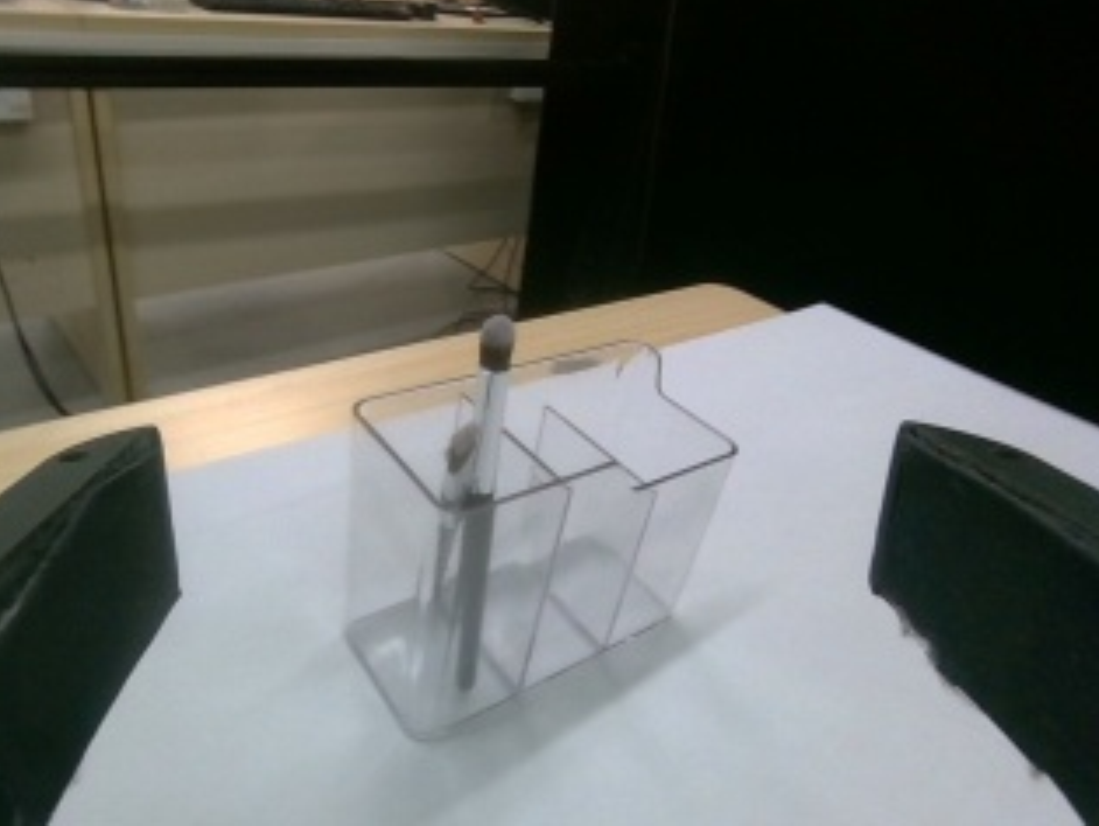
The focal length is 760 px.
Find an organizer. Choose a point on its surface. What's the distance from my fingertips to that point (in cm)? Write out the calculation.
Where the fingertips would meet: pixel (510, 456), depth ≈ 11.4 cm
Organizer: pixel (502, 586), depth ≈ 22.6 cm
Ahead = object depth − fingertip depth = 22.6 − 11.4 = 11.2 cm
Right of the fingertips ≈ 0.7 cm
Down from the fingertips ≈ 4.6 cm
Distance = √(ahead² + right² + down²) = √(11.2² + 0.7² + 4.6²) = 12.1 cm
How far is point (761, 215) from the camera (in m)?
1.289
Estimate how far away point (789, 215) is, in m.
1.238
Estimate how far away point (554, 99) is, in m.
1.334
